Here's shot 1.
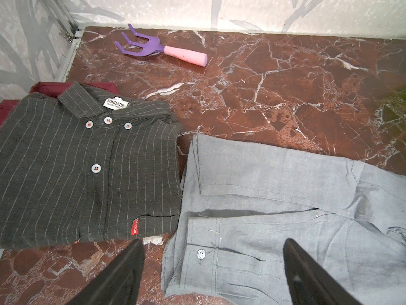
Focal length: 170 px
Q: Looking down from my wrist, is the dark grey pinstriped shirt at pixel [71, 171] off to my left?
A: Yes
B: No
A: A
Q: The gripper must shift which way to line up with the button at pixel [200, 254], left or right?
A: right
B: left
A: B
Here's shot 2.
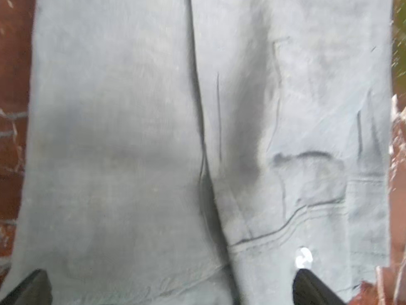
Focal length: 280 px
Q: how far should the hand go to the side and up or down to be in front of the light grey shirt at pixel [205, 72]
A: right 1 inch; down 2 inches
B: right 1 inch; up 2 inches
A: B
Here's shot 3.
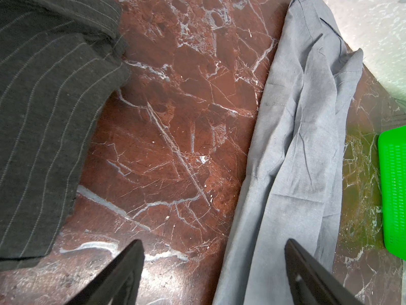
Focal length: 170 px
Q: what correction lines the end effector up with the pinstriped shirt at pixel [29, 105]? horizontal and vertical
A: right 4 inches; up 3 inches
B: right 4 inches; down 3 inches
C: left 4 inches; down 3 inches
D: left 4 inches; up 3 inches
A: D
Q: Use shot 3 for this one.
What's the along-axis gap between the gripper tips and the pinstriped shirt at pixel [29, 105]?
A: 2 inches
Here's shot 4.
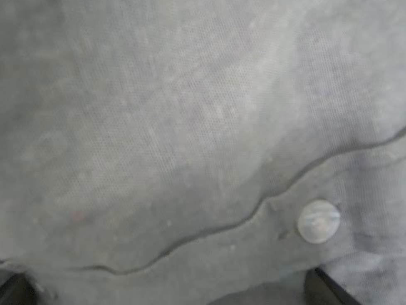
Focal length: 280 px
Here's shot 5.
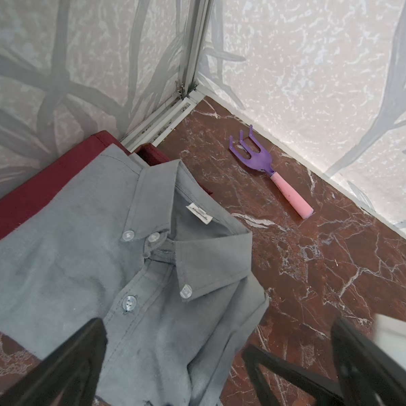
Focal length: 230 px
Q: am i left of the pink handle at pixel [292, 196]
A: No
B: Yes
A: B
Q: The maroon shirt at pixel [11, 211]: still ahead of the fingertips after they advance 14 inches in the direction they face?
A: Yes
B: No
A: B
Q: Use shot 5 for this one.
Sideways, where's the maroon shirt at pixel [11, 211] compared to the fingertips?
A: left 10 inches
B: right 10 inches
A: A
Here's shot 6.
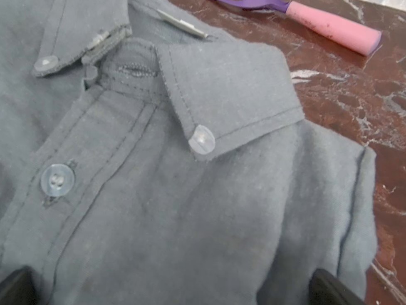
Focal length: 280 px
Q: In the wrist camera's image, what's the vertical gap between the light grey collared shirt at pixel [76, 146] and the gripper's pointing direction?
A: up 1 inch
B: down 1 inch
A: A
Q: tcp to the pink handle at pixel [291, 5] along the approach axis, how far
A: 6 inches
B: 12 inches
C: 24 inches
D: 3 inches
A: B
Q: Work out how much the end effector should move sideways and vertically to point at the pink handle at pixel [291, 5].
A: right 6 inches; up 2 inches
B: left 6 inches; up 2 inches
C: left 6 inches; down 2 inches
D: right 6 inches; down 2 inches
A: A
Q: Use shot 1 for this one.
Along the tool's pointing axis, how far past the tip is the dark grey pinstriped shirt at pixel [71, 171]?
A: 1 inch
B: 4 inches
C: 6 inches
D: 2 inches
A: C
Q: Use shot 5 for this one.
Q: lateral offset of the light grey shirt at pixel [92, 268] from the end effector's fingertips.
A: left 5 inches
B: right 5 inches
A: A
